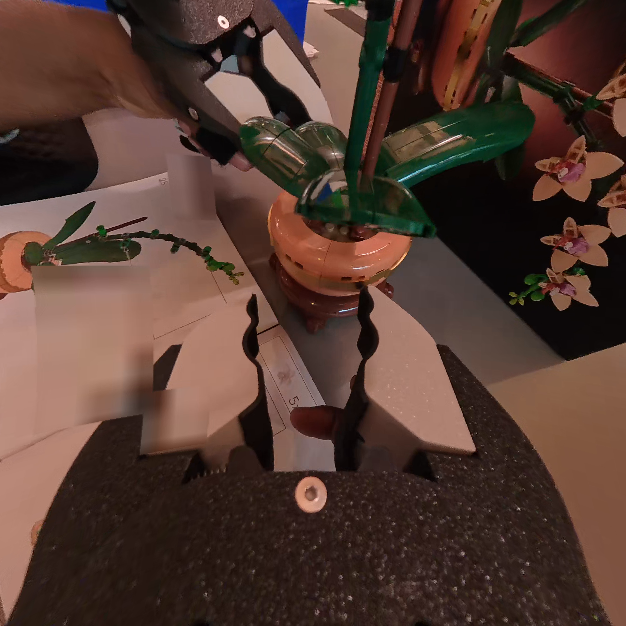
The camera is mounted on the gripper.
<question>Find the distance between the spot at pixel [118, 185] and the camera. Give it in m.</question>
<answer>0.245 metres</answer>
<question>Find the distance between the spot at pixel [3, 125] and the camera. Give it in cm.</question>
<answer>18.9 centimetres</answer>
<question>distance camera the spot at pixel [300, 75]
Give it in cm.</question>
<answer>16.8 centimetres</answer>
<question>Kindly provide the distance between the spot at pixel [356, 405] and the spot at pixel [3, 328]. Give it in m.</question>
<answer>0.243 metres</answer>
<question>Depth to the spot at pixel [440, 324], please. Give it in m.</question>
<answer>0.196 metres</answer>
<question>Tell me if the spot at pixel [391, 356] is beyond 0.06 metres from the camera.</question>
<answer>Yep</answer>
